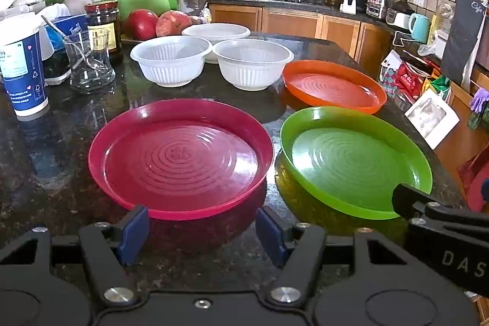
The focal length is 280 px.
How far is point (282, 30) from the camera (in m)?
2.392
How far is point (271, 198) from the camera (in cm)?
24.1
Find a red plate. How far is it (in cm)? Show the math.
Pixel: (187, 159)
Edge pixels: (88, 159), (272, 159)
Apparent size = 272 - 88 = 184 px
Physical size ≈ 17.2 cm
Distance = focal length · physical size / apparent size = 280 · 17.2 / 184 = 26.2 cm
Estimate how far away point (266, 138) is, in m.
0.273
